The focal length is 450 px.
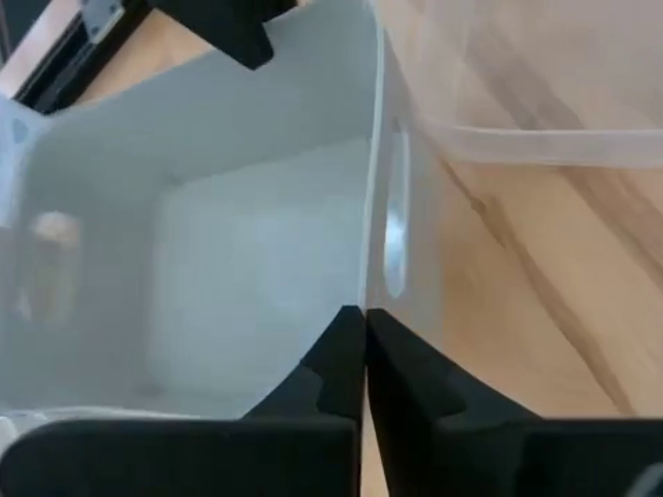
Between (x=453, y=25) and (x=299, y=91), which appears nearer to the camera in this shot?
(x=299, y=91)

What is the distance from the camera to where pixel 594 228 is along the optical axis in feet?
0.758

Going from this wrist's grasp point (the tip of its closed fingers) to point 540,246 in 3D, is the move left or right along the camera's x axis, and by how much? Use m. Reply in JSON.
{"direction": "right", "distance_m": 0.104}

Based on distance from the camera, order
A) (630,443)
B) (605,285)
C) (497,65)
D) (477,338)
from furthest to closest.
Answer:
1. (497,65)
2. (477,338)
3. (605,285)
4. (630,443)

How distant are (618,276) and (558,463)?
0.224 m

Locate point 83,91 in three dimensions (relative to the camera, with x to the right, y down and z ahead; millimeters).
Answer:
(-278, -176, 495)

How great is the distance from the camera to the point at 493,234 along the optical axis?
255 millimetres

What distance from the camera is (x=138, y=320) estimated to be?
294mm

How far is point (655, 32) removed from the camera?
0.233 m

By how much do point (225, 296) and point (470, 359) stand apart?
145 mm

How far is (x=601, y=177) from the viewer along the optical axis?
0.766ft

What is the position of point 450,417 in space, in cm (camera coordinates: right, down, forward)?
(1.6, 2.2, 5.8)

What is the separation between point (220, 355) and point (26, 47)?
555mm

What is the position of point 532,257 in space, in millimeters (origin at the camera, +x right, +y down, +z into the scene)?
(109, 5, 243)

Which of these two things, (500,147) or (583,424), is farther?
(500,147)

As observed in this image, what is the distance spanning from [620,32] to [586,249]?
12.0 cm

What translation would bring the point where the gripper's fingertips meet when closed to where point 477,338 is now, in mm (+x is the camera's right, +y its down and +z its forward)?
(73, 30, 140)

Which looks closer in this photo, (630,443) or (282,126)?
(630,443)

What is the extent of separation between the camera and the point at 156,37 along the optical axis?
0.451m

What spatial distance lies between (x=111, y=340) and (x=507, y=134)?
27.6 centimetres

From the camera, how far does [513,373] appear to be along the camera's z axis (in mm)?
238

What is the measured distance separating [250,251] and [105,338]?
0.380 ft

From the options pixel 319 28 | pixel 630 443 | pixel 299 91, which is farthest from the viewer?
pixel 299 91

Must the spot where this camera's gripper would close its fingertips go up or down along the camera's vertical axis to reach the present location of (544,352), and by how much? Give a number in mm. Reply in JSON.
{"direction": "down", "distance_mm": 34}

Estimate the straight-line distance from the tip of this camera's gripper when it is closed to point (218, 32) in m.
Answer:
0.113

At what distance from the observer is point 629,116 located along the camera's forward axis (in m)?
0.232

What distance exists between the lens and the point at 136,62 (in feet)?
1.512
